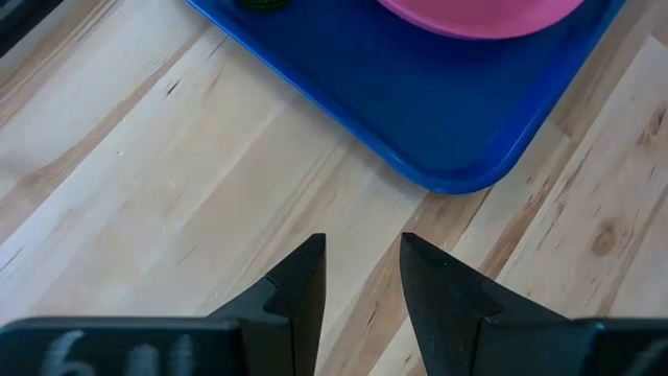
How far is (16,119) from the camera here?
24.6 cm

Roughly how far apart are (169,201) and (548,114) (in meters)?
0.311

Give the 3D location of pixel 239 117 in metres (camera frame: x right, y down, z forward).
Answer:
(-0.077, -0.058, 0.268)

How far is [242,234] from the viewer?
0.257 metres

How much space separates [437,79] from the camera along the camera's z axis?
291 millimetres

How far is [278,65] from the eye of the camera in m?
0.257

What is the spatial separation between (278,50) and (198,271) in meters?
0.184

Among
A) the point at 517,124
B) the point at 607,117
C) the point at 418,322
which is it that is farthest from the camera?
the point at 607,117

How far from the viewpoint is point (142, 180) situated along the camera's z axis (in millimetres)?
253

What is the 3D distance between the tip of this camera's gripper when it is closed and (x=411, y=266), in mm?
20

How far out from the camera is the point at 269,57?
0.257 m

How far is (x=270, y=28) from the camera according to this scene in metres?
0.278

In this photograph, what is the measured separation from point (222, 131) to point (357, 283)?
15.9cm

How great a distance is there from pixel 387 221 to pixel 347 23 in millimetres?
171

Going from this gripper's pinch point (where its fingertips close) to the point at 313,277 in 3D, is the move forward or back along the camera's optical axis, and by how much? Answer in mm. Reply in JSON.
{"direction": "back", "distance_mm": 34}

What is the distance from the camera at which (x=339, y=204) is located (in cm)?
26.9

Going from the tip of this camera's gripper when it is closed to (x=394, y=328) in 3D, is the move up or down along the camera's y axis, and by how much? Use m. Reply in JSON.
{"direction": "down", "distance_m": 0.088}

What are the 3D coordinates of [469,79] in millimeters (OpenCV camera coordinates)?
(116, -98, 295)

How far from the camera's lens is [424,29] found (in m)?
0.296

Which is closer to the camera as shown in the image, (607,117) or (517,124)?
(517,124)

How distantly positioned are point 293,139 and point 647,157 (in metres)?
0.328

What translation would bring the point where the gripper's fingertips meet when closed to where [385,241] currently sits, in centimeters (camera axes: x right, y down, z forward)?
(2.9, 2.1, 16.1)

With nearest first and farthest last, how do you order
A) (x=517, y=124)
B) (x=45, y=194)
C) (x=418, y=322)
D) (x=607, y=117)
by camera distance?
(x=418, y=322) → (x=45, y=194) → (x=517, y=124) → (x=607, y=117)

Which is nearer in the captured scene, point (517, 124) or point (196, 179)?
point (196, 179)

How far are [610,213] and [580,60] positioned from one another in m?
0.138

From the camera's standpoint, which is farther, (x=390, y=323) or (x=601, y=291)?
(x=601, y=291)

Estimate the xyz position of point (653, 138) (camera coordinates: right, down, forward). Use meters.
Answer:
(0.300, -0.050, 0.316)
